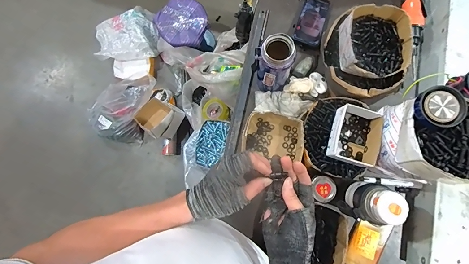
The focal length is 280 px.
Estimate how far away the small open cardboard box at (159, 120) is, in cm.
124.8
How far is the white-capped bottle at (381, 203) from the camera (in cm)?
53.5
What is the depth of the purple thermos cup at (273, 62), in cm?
64.3
